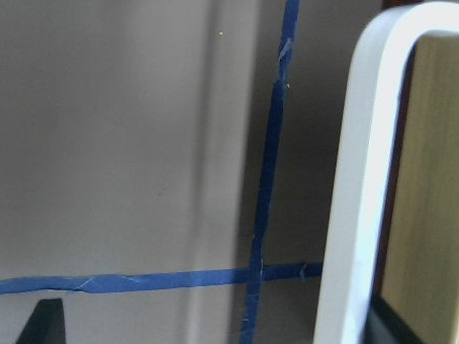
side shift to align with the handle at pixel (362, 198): Right: 4.3 cm.
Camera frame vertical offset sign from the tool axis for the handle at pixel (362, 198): Up.
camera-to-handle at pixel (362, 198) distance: 13.2 cm.
